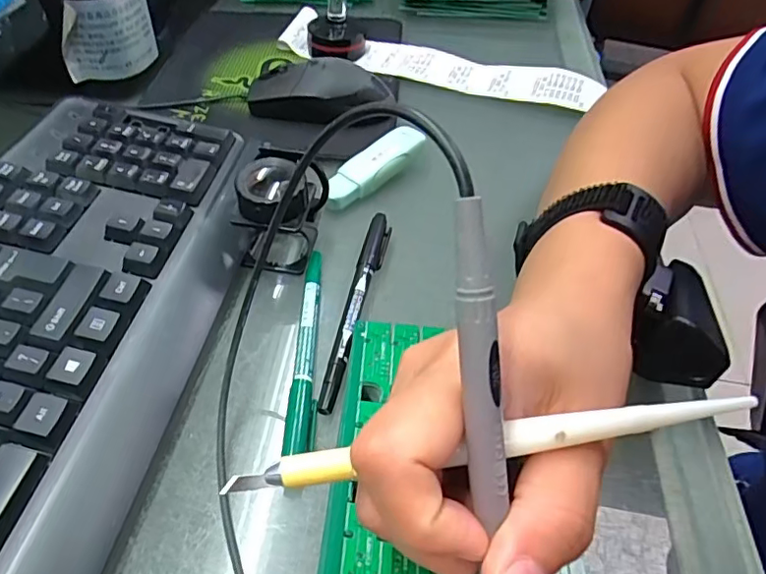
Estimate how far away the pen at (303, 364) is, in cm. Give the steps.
Opposite edges: (319, 251), (297, 453)
Physical span across the line of sight ≈ 10.3 cm
Apparent span = √((319 − 297)² + (453 − 251)²) = 203 px
Focal length ≈ 550 px
Depth = focal length × physical span / apparent span = 550 × 10.3 / 203 = 27.9 cm
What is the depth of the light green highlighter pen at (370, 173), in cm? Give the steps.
Opposite edges: (327, 203), (424, 135)
Physical span across the line of sight ≈ 8.0 cm
Apparent span = √((424 − 327)² + (203 − 135)²) = 118 px
Depth = focal length × physical span / apparent span = 550 × 8.0 / 118 = 37.3 cm
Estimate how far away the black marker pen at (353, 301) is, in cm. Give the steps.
Opposite edges: (384, 214), (324, 414)
Physical span across the line of sight ≈ 11.3 cm
Apparent span = √((384 − 324)² + (414 − 214)²) = 209 px
Depth = focal length × physical span / apparent span = 550 × 11.3 / 209 = 29.7 cm
